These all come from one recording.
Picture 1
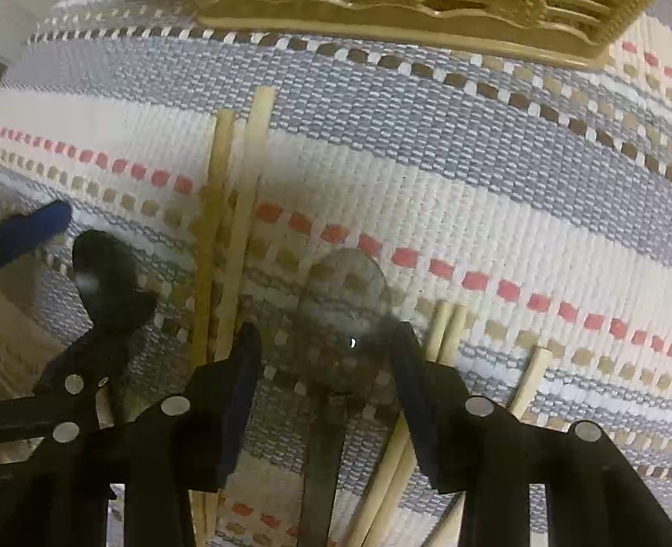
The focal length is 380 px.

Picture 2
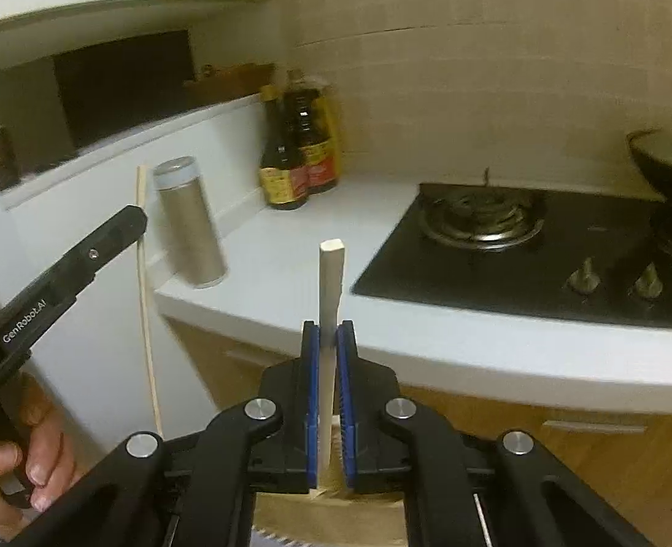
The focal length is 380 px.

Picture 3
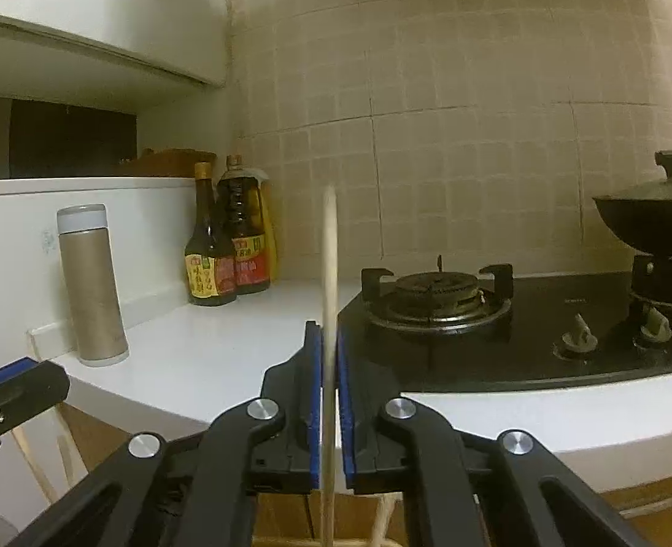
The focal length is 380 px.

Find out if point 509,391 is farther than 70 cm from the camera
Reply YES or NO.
NO

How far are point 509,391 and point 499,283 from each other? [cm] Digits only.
24.1

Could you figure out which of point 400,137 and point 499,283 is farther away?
point 400,137

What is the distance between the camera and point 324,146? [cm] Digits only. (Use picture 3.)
82.2

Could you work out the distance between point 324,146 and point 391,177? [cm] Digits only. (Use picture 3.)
16.8

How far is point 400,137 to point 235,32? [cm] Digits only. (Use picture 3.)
53.8

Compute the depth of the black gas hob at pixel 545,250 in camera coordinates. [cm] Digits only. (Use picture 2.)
50.8

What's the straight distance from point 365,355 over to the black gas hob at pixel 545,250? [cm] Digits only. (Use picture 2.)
31.7

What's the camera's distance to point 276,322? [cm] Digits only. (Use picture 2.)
48.2

